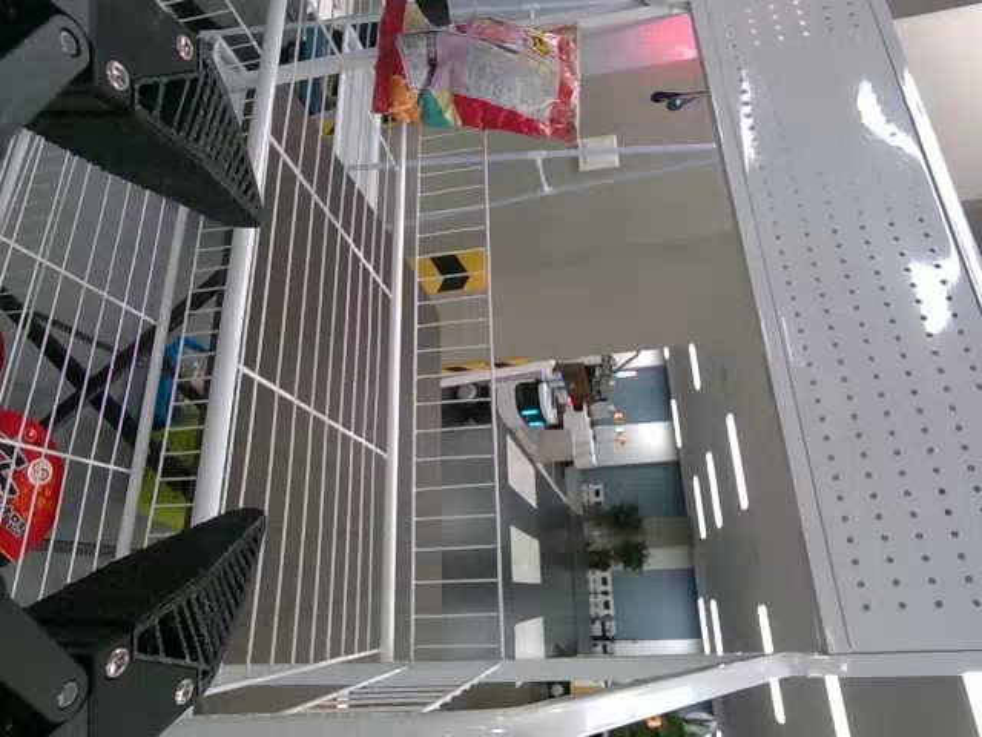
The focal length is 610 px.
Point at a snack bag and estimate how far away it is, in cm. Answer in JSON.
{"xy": [479, 72], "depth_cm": 61.5}
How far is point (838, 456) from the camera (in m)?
0.486
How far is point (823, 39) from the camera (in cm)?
63.1
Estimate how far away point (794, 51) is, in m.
0.632
